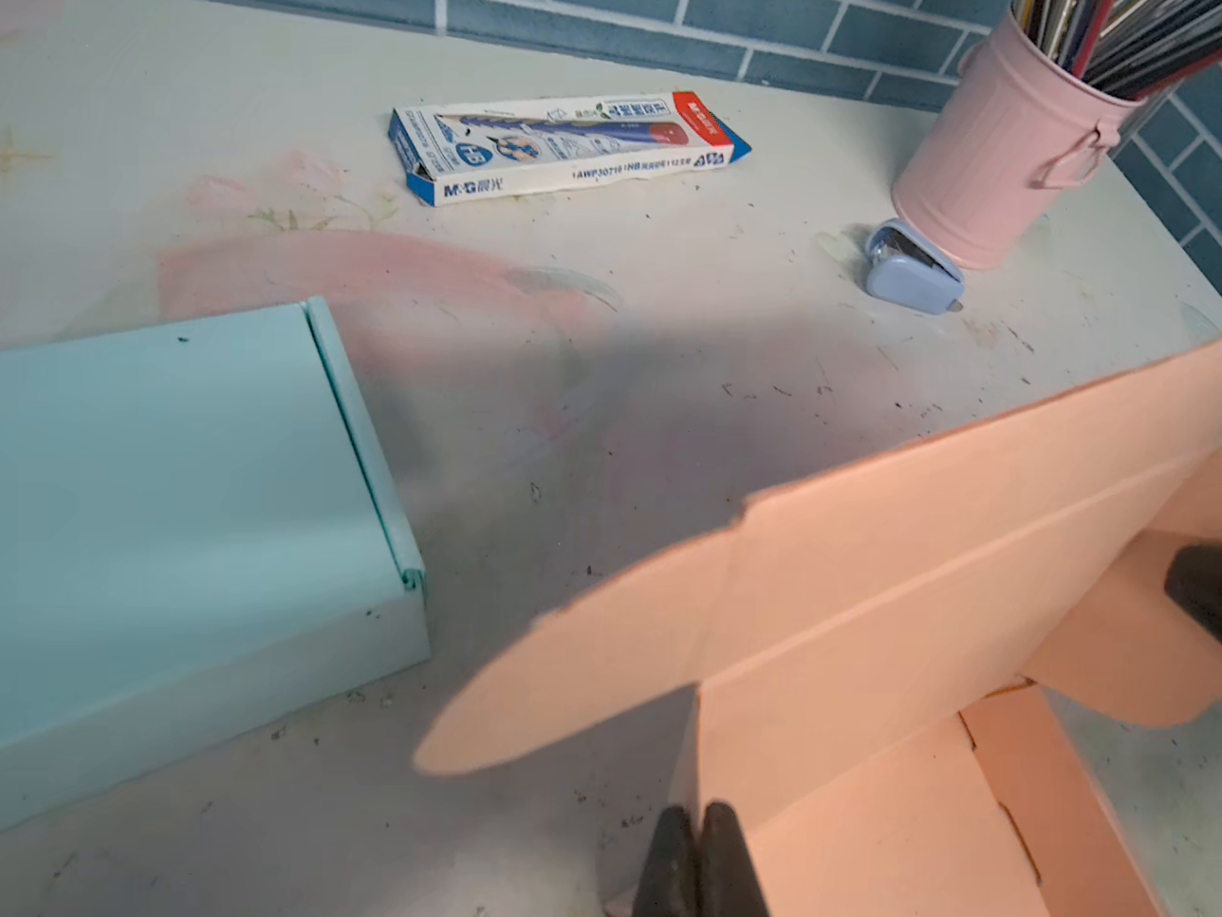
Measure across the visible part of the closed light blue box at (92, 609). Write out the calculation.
Actual size ~ 11.4 cm
Edges: (49, 344), (121, 781)
Size in the image = sqrt((121 - 49)**2 + (781 - 344)**2) = 443 px
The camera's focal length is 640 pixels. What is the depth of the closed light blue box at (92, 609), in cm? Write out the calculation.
Distance = focal length * actual size / size in the image = 640 * 11.4 / 443 = 16.5 cm
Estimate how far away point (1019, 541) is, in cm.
12.1
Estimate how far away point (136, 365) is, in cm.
18.6
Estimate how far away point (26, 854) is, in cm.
16.1
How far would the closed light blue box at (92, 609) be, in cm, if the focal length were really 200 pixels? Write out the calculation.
Distance = focal length * actual size / size in the image = 200 * 11.4 / 443 = 5.1 cm
